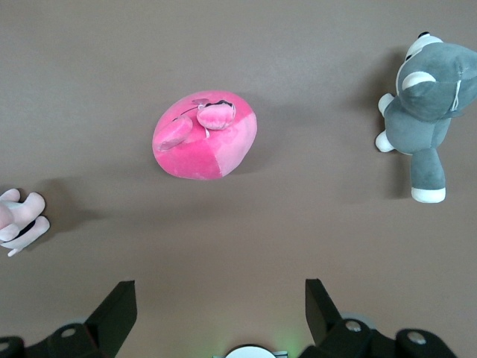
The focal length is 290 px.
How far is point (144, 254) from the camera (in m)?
0.639
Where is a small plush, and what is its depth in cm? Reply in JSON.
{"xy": [436, 81], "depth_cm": 39.9}
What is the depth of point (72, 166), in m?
0.597
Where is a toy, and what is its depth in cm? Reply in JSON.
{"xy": [22, 227], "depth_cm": 56.5}
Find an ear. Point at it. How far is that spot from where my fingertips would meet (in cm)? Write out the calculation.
Where the fingertips would meet: at (221, 285), depth ≈ 16.4 cm
Ear: at (174, 133), depth ≈ 38.6 cm
Ahead = object depth - fingertip depth = 38.6 - 16.4 = 22.2 cm
Right of the fingertips ≈ -7.7 cm
Down from the fingertips ≈ -12.2 cm
Total distance = √(ahead² + right² + down²) = √(22.2² + (-7.7)² + (-12.2)²) = 26.5 cm
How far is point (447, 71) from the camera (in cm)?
39.4
